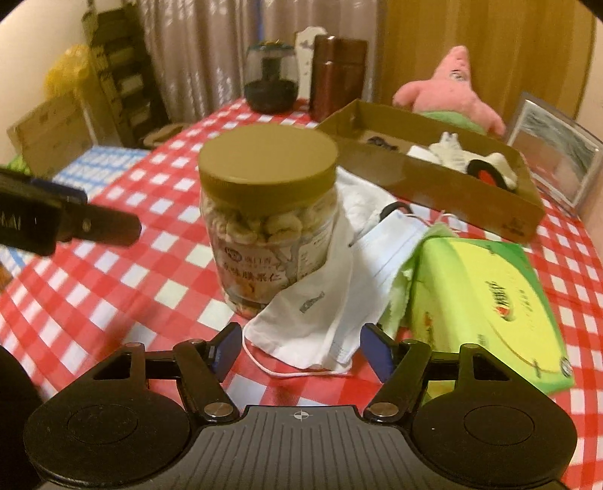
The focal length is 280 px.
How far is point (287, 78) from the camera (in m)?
0.525
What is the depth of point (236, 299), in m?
0.224
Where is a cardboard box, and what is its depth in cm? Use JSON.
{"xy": [513, 215], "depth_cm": 27.9}
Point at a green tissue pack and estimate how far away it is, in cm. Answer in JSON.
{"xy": [476, 291], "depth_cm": 15.0}
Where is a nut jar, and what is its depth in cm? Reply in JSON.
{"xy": [268, 194], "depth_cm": 14.7}
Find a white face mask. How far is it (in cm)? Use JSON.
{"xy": [311, 325], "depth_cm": 21.9}
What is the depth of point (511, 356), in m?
0.117
